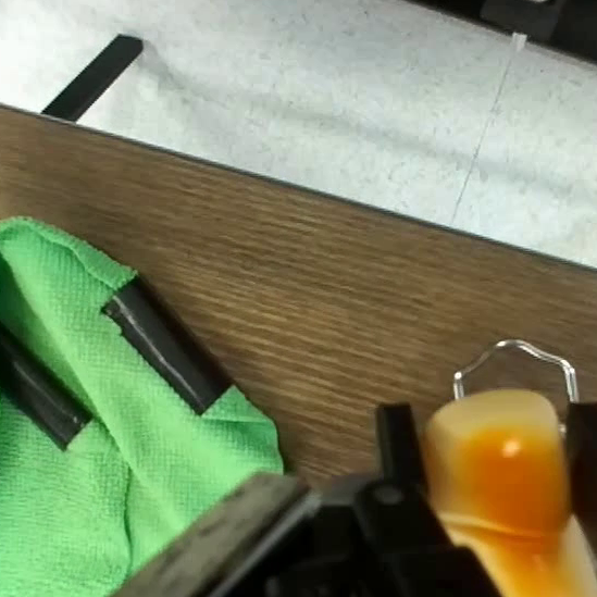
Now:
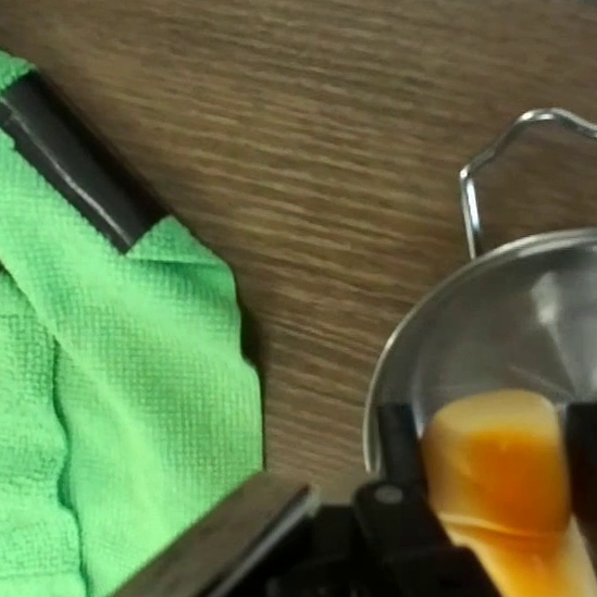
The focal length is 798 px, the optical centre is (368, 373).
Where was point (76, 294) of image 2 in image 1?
[154, 439]
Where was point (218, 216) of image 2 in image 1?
[267, 385]
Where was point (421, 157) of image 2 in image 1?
[421, 353]
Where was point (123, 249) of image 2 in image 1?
[199, 411]
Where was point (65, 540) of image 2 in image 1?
out of view
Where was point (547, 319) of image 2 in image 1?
hidden
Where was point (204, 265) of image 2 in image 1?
[257, 423]
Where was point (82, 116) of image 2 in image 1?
[169, 309]
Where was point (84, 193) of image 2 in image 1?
[172, 369]
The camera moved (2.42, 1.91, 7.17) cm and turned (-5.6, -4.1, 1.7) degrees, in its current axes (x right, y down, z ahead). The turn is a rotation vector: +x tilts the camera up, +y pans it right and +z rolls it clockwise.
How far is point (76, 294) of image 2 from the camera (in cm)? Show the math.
Match in image 1: (154, 439)
Lens distortion: small
Without the rotation = (154, 439) rotated by (5.6, 4.1, -1.7) degrees = (216, 366)
Parallax in x = 216 - 76 = 140 px
Pixels from centre = 216 - 368 = -152 px
Depth = (focal length * move right - pixels from centre * move ahead) / parallax = (798 * 2.42 - (-152) * 7.17) / 140 = (1931.16 - (-1089.84)) / 140 = 3021 / 140 = 21.6 cm
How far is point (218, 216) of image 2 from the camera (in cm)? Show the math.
Match in image 1: (267, 385)
Lens distortion: small
Without the rotation = (267, 385) rotated by (5.6, 4.1, -1.7) degrees = (324, 309)
Parallax in x = 324 - 218 = 106 px
Pixels from centre = 324 - 368 = -44 px
Depth = (focal length * move right - pixels from centre * move ahead) / parallax = (798 * 2.42 - (-44) * 7.17) / 106 = (1931.16 - (-315.48)) / 106 = 2246.64 / 106 = 21.2 cm
